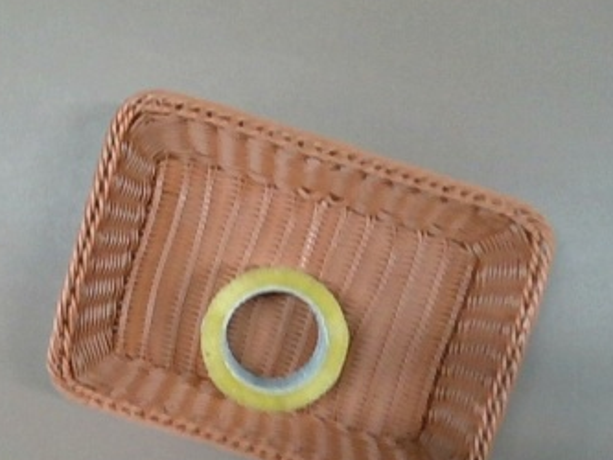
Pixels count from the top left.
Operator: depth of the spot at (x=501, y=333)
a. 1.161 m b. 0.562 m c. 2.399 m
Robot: b.
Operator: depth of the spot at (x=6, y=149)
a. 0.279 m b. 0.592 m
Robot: b.
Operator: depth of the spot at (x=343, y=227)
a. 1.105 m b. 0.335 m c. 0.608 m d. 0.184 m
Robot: c.
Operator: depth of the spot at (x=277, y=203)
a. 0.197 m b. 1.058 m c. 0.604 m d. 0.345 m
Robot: c.
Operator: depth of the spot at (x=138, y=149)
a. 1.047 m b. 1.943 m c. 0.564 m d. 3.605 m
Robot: c.
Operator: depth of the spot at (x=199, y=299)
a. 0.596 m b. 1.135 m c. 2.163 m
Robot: a.
